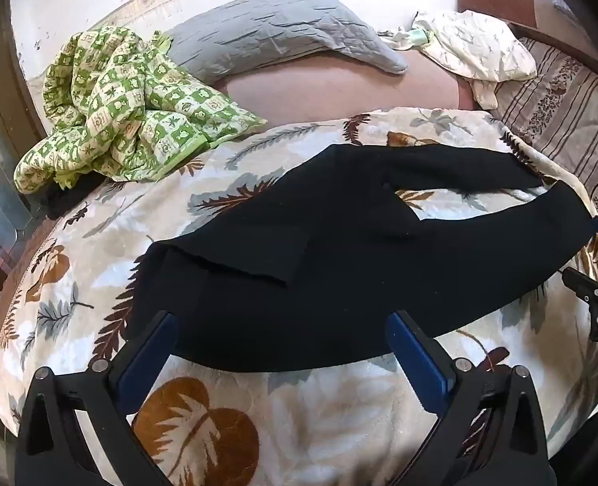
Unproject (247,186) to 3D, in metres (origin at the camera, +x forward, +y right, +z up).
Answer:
(0.355, -0.076, 0.085)

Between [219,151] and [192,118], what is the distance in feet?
0.34

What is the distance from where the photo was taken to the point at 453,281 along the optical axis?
0.19m

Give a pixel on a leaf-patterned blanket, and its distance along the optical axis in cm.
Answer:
(294, 418), 14.2 cm

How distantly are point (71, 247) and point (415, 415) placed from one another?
1.779 feet

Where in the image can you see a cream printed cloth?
[483,54]

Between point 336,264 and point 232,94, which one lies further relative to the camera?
point 232,94

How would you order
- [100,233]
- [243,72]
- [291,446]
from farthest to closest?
[243,72] > [100,233] > [291,446]

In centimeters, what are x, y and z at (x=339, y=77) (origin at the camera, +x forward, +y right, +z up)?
(49.4, 10.5, 39.7)

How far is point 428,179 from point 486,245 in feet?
0.43

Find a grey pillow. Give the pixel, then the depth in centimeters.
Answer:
(278, 30), 38.4 centimeters

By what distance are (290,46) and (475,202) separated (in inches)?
19.04

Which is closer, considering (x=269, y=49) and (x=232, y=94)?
(x=269, y=49)

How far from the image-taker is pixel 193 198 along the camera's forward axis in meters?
0.35

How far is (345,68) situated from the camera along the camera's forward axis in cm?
48.1

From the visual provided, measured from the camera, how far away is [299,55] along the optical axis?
17.78 inches

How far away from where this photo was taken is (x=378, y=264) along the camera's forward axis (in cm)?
21.2

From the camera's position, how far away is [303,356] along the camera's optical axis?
17.2 centimetres

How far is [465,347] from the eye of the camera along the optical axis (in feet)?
0.51

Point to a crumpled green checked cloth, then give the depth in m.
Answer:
[121,109], 0.330 m

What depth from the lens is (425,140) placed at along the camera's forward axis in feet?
1.31
